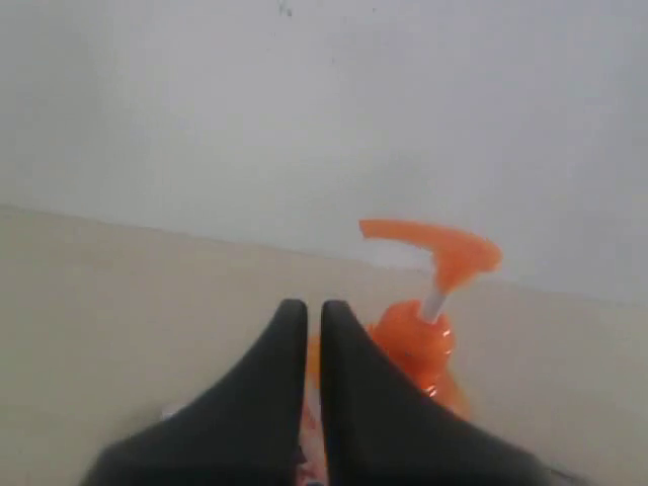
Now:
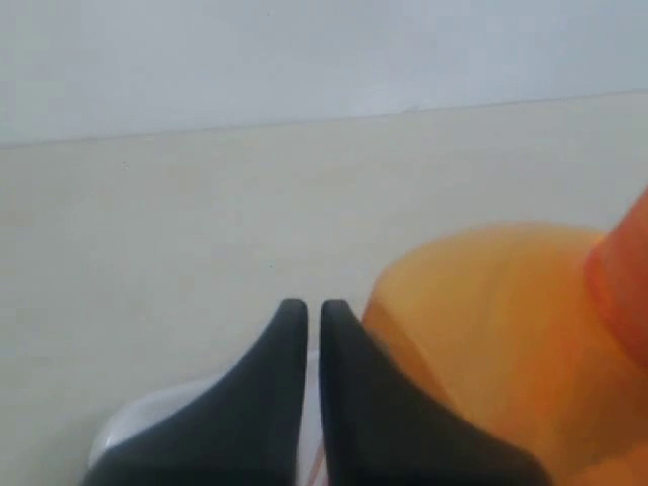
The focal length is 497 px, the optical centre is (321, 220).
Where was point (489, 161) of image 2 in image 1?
[468, 323]
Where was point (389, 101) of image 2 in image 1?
[405, 260]
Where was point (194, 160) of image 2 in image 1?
[257, 265]
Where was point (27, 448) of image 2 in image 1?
[117, 411]
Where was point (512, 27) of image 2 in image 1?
[505, 232]
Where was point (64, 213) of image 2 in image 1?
[167, 278]
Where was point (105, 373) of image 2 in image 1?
[171, 383]
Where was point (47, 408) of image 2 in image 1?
[133, 393]
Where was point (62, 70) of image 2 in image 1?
[196, 189]
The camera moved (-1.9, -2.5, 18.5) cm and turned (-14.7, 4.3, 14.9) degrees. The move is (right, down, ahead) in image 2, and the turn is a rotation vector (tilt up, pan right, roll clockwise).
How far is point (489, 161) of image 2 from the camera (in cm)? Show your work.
In image 1: (468, 323)
Lens distortion: small
Without the rotation = (468, 323) rotated by (14.7, -4.3, -14.9) degrees = (432, 160)
Shift in x = 432 - 489 = -57 px
Pixels from centre = 432 - 321 = 111 px
Depth = (focal length * move right - pixels from centre * move ahead) / shift = (497 * (-1.9) - 111 * 18.5) / (-57) = (-944.3 - 2053.5) / (-57) = -2997.8 / (-57) = 52.6 cm
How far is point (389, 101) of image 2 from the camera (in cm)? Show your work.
In image 1: (405, 260)
Lens distortion: small
Without the rotation = (405, 260) rotated by (14.7, -4.3, -14.9) degrees = (359, 115)
Shift in x = 359 - 389 = -30 px
Pixels from centre = 359 - 321 = 38 px
Depth = (focal length * move right - pixels from centre * move ahead) / shift = (497 * (-1.9) - 38 * 18.5) / (-30) = (-944.3 - 703) / (-30) = -1647.3 / (-30) = 54.9 cm
